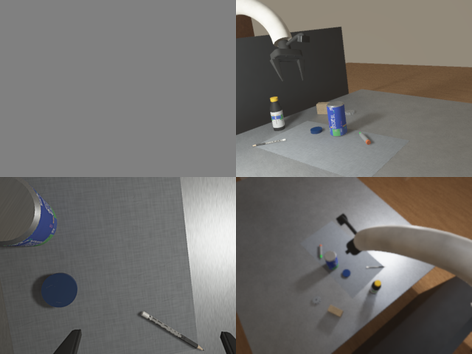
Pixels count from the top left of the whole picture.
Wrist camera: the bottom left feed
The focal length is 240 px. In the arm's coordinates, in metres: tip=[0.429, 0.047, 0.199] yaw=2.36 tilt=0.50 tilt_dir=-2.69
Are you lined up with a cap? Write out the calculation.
Cap: at (59, 290)
Spot straight below the gripper: (112, 279)
Error right in the image ≈ -0.074 m
Error up in the image ≈ -0.013 m
Image right, in the arm's axes = (cos(yaw), sin(yaw)) = (cos(2.36), sin(2.36)) = (-0.710, 0.704)
Image up, in the arm's axes = (-sin(yaw), cos(yaw)) = (-0.704, -0.710)
Move = error right × image right + error up × image up = -0.074 × (-0.710, 0.704) + (-0.013) × (-0.704, -0.710) = (0.062, -0.043) m
Goal = tip + move = (0.429, 0.047) + (0.062, -0.043) = (0.491, 0.004) m
Length of the move = √(0.062² + (-0.043)²) = 0.075 m
Lined up (within 0.02 m)? 0.075 ≥ 0.02, so no
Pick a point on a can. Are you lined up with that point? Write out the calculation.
Can: at (14, 213)
Spot straight below the gripper: (112, 279)
Error right in the image ≈ -0.100 m
Error up in the image ≈ 0.075 m
Image right, in the arm's axes = (cos(yaw), sin(yaw)) = (cos(2.36), sin(2.36)) = (-0.710, 0.704)
Image up, in the arm's axes = (-sin(yaw), cos(yaw)) = (-0.704, -0.710)
Move = error right × image right + error up × image up = -0.100 × (-0.710, 0.704) + 0.075 × (-0.704, -0.710) = (0.018, -0.124) m
Goal = tip + move = (0.429, 0.047) + (0.018, -0.124) = (0.447, -0.077) m
Length of the move = √(0.018² + (-0.124)²) = 0.125 m
Lined up (within 0.02 m)? 0.125 ≥ 0.02, so no
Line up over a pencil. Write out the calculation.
Pencil: at (170, 330)
Spot straight below the gripper: (112, 279)
Error right in the image ≈ 0.090 m
Error up in the image ≈ -0.078 m
Image right, in the arm's axes = (cos(yaw), sin(yaw)) = (cos(2.36), sin(2.36)) = (-0.710, 0.704)
Image up, in the arm's axes = (-sin(yaw), cos(yaw)) = (-0.704, -0.710)
Move = error right × image right + error up × image up = 0.090 × (-0.710, 0.704) + (-0.078) × (-0.704, -0.710) = (-0.009, 0.119) m
Goal = tip + move = (0.429, 0.047) + (-0.009, 0.119) = (0.420, 0.166) m
Length of the move = √((-0.009)² + 0.119²) = 0.119 m
Lined up to begin with (within 0.02 m)? 0.119 ≥ 0.02, so no
